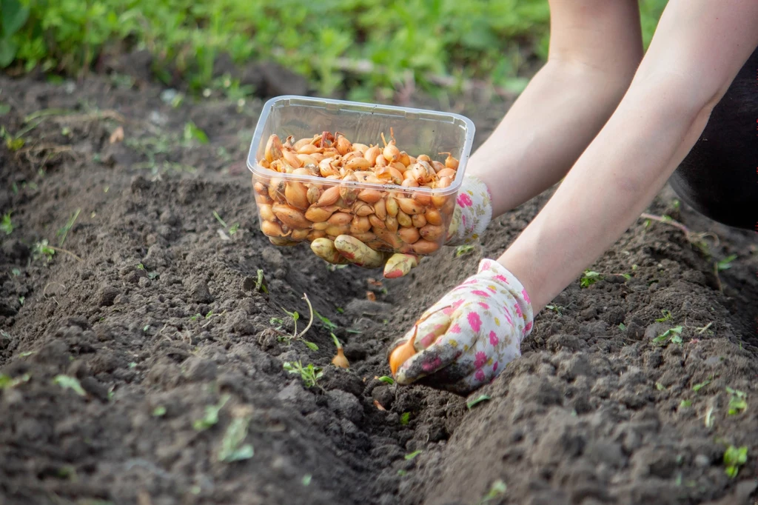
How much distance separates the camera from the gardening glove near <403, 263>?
0.88 meters from the camera.
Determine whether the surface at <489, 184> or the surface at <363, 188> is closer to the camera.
The surface at <363, 188> is nearer.
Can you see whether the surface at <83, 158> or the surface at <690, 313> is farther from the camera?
The surface at <83, 158> is further.
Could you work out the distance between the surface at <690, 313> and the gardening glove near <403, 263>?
roughly 0.26 meters
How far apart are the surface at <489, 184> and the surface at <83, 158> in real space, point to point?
Just about 0.49 meters.
